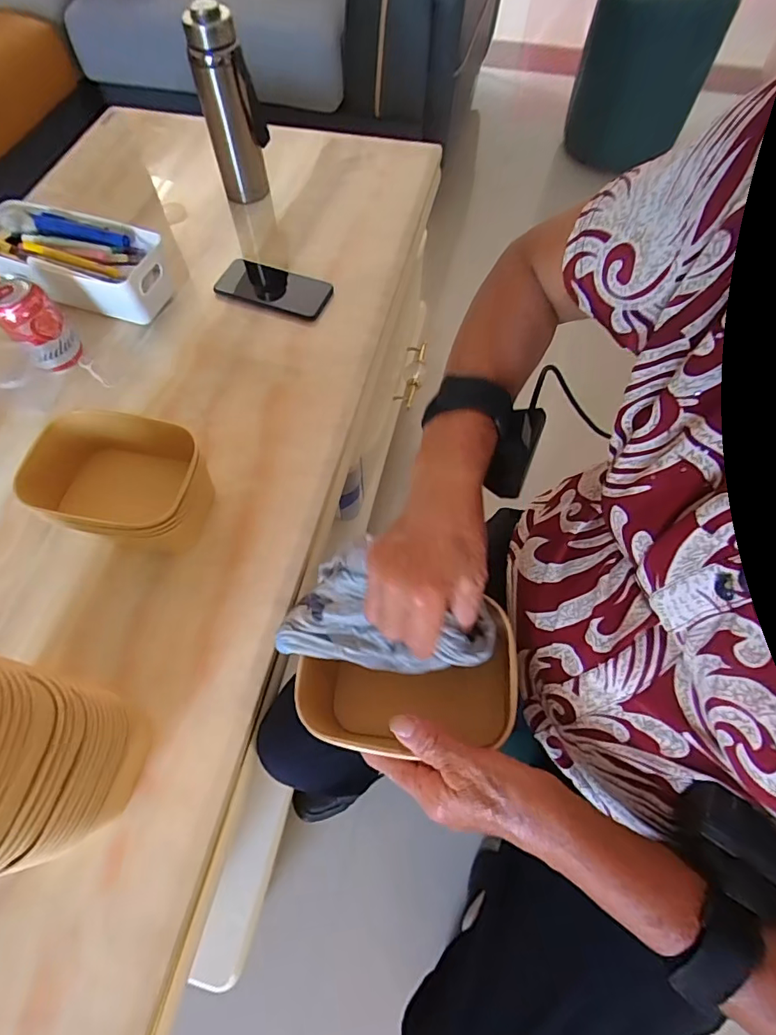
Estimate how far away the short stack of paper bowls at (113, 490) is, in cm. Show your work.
Opposite edges: (25, 455), (213, 504)
Physical size ≈ 20.0 cm
Size in the image = sqrt((213 - 25)^2 + (504 - 455)^2) = 194 px
Focal length ≈ 490 px
Depth = focal length * physical size / size in the image = 490 * 20.0 / 194 = 50.5 cm
